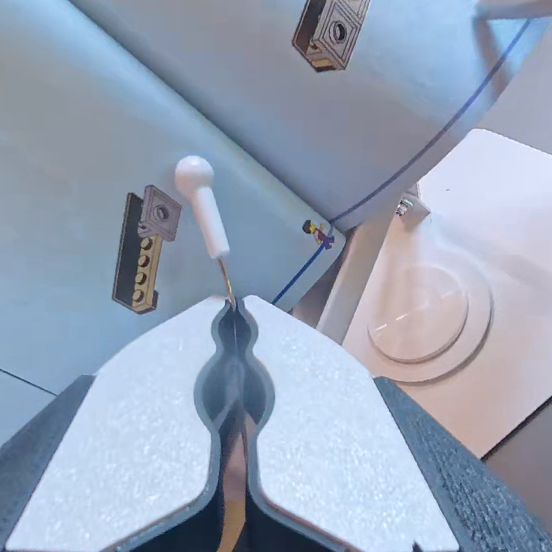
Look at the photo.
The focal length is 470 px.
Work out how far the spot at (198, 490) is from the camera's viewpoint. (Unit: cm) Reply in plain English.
The spot at (198, 490) is at a depth of 6.7 cm.

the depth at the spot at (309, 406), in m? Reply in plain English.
From the viewpoint of this photo, the spot at (309, 406) is 0.087 m away.

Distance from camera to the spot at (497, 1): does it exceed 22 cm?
no

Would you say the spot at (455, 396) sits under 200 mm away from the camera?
no

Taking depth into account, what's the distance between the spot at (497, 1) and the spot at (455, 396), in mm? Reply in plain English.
The distance separating the spot at (497, 1) and the spot at (455, 396) is roughly 197 mm.

